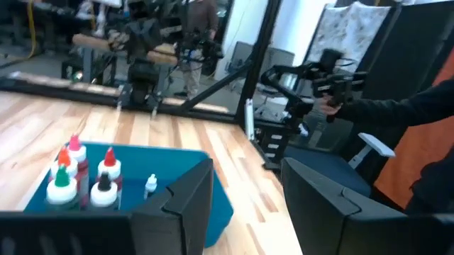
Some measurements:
Depth to the blue tray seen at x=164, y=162, please.

461 mm

Which way should I jog the tool to line it up with the blue tray, left or right?

Left

